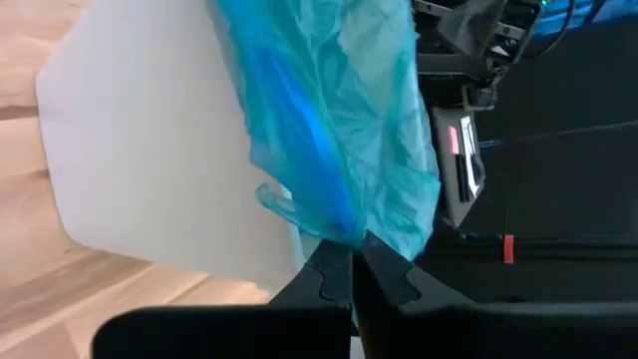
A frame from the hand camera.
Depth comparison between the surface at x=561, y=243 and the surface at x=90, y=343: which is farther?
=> The surface at x=561, y=243
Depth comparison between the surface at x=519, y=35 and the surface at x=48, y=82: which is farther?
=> The surface at x=519, y=35
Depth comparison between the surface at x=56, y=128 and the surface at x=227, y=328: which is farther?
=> The surface at x=56, y=128
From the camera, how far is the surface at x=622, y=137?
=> 1481 millimetres
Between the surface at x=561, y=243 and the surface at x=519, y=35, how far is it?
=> 376 millimetres
